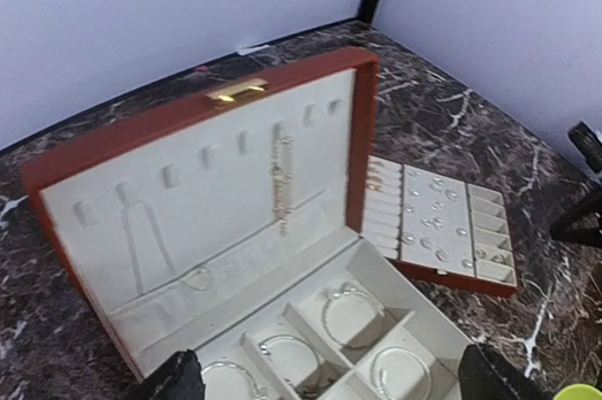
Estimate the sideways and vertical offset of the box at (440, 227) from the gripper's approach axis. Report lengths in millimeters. 128 millimeters right and 156 millimeters down
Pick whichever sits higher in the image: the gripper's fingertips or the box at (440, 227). the box at (440, 227)
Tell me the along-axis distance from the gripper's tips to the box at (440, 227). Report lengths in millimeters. 305 millimeters
